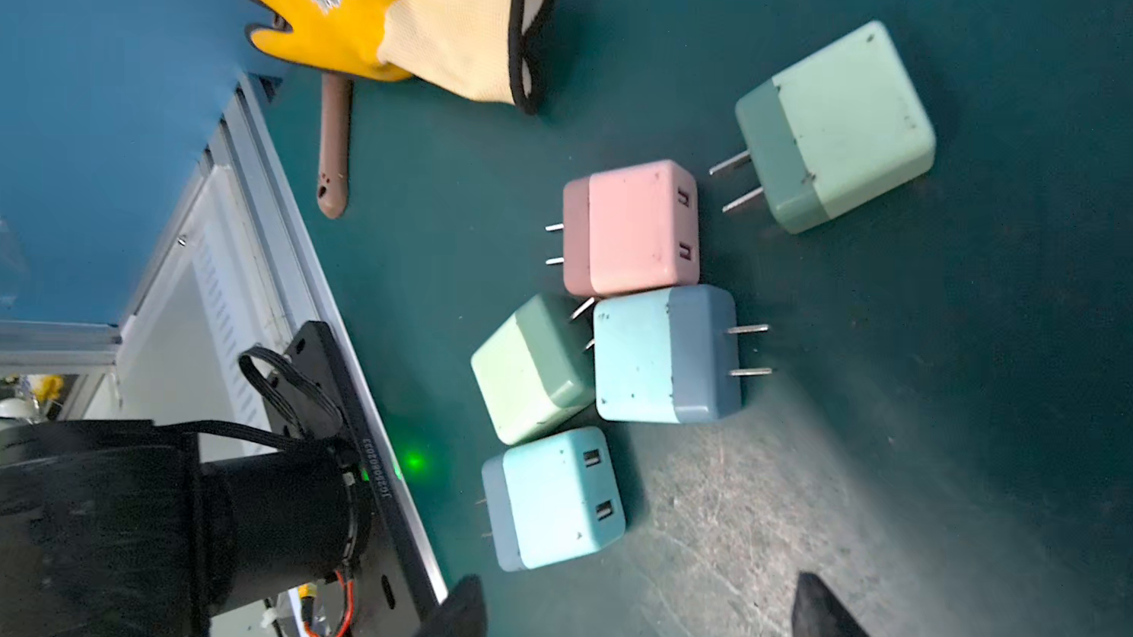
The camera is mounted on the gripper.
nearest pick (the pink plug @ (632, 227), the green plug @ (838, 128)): The green plug
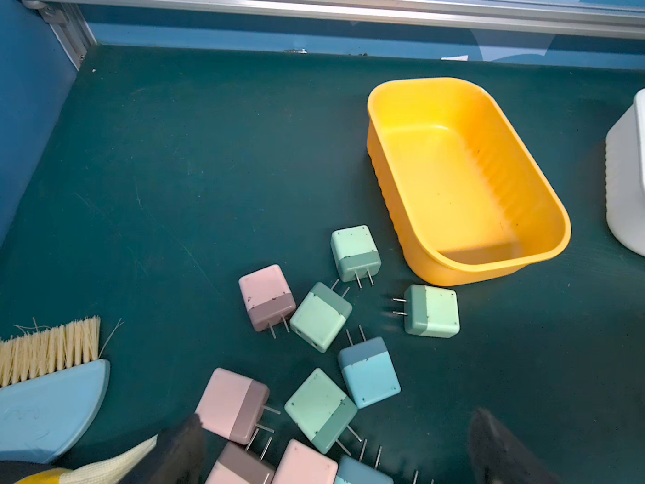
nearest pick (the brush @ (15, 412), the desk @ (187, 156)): The brush
